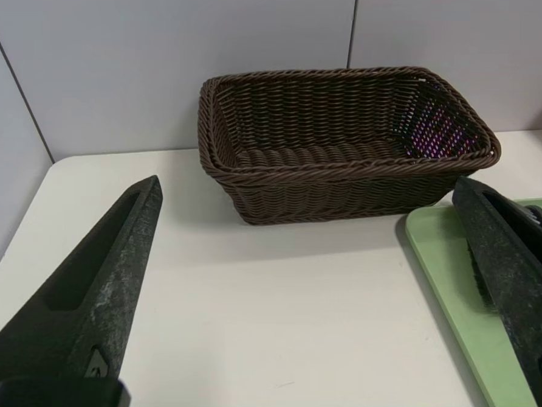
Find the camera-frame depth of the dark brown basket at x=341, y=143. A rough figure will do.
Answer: 54 centimetres
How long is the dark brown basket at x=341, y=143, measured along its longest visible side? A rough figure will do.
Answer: 30 centimetres
